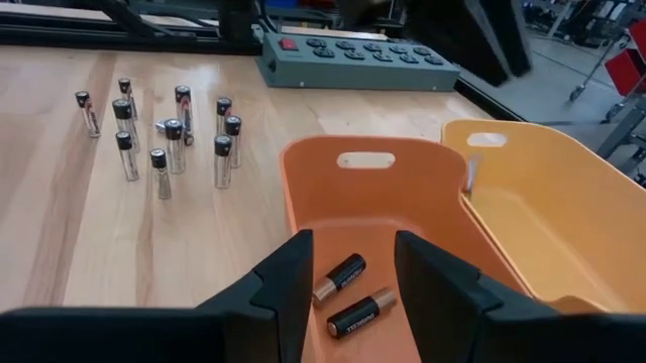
Q: how much to nudge the hand left or right for the grey power strip @ (304, 61)
Roughly is fine.
A: Left: 0.04 m
Q: how much to nudge the hand left or right for the silver-and-black battery @ (84, 101)
Roughly is fine.
A: Left: 0.22 m
Q: you're the gripper. is the darker orange bin @ (357, 202) less than 0.3 m from your fingertips? Yes or no?
A: Yes
Q: From the end effector's own viewpoint, up or down to point at the grey power strip @ (304, 61)?
A: Up
Q: wrist view, how much up or down to line the jaws with the silver-and-black battery @ (84, 101)? Roughly is fine.
A: Up: 0.02 m
Q: Determine if the end effector, advanced 0.2 m along its pointing direction, would still be short of the grey power strip @ (304, 61). Yes or no?
A: Yes
Q: Need depth of the silver-and-black battery @ (84, 101) from the camera. Roughly is fine.
A: 0.29 m
